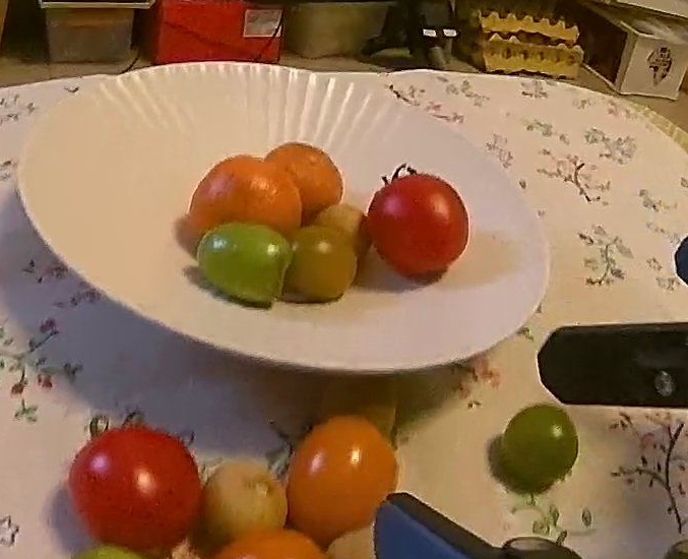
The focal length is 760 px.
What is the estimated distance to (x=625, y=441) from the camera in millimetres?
277

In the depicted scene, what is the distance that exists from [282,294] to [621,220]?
22.6 cm

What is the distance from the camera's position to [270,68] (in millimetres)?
373

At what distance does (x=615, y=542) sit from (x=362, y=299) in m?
0.130

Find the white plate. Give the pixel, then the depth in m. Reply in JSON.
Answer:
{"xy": [124, 195], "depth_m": 0.293}

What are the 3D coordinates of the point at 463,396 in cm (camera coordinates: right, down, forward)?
(4.5, 4.2, 27.8)

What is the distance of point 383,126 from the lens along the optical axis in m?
0.365

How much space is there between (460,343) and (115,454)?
114 millimetres

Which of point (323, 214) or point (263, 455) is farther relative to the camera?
point (323, 214)

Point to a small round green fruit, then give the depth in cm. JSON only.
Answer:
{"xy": [537, 445], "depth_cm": 24.4}

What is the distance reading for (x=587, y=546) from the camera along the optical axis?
23.6cm

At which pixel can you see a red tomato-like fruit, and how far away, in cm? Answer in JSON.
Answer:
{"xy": [135, 487], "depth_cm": 18.7}

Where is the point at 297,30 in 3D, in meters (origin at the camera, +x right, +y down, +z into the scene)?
(-0.068, -0.443, 1.310)

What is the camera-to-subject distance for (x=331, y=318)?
0.891ft

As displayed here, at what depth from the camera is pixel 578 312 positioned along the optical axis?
1.095 feet

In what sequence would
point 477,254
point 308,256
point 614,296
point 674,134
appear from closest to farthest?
point 308,256, point 477,254, point 614,296, point 674,134

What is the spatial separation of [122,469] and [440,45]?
4.197ft

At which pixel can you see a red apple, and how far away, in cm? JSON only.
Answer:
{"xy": [416, 223], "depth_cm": 28.8}

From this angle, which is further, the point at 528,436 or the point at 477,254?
the point at 477,254

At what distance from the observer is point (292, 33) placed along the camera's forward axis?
4.300 feet

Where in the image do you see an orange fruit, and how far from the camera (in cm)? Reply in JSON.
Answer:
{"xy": [341, 479], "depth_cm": 20.9}

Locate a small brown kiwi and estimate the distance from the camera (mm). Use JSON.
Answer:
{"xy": [245, 503], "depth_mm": 199}

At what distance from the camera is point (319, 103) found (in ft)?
1.212
